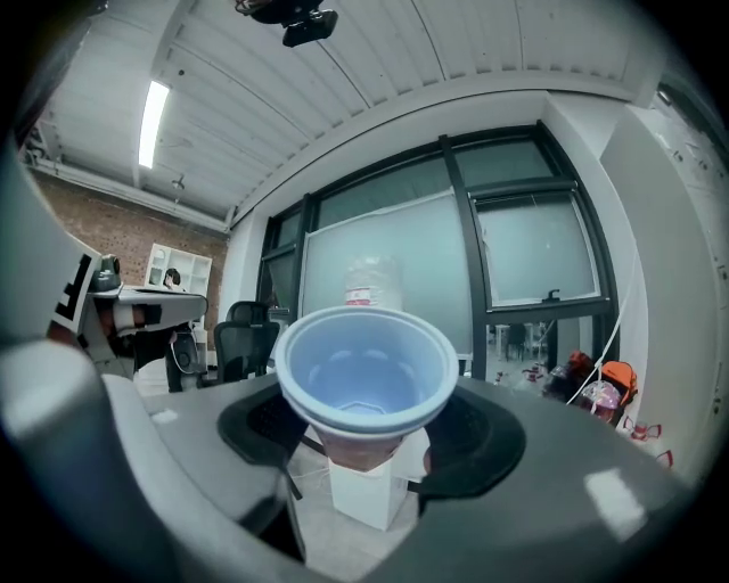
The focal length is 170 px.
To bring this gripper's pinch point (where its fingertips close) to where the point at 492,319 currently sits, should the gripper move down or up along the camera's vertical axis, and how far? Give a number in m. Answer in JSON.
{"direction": "down", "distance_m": 0.138}

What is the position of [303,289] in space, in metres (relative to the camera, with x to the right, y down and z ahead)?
(-0.695, 0.038, 1.802)

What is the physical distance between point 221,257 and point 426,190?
3437 mm

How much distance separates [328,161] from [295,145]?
0.495 meters

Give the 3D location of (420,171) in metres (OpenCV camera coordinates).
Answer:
(0.507, -1.090, 1.405)

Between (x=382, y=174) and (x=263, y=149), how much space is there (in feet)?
4.637

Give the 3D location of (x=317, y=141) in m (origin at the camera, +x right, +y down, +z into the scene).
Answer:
(-0.538, -1.556, 1.478)

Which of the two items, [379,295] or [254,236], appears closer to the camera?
[379,295]

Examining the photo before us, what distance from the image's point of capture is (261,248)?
2295mm

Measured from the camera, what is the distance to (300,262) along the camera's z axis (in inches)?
71.70

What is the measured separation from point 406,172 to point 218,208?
3251 millimetres

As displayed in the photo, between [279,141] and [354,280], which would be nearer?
[354,280]

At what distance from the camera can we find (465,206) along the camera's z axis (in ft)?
3.280

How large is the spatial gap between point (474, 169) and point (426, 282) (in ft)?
3.539

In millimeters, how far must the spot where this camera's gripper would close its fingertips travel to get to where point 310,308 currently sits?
1716

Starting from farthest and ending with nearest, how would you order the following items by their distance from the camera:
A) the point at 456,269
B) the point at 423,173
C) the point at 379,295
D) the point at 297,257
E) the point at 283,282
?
the point at 283,282, the point at 297,257, the point at 423,173, the point at 456,269, the point at 379,295

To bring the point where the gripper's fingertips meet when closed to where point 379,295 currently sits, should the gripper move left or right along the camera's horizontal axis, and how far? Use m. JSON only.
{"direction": "right", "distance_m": 0.054}

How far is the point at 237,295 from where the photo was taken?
6.616 feet

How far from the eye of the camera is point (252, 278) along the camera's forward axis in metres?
2.148

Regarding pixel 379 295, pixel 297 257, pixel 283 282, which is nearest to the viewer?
pixel 379 295

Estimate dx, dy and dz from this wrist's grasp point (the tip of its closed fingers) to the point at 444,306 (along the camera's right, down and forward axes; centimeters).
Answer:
(52.5, 8.4, 97.5)

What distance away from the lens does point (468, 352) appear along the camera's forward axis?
94.7 cm

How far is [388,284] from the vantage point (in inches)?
25.32

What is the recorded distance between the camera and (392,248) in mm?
1342

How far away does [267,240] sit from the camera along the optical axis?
7.757 ft

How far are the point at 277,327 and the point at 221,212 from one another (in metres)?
2.959

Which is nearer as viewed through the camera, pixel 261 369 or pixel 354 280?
pixel 354 280
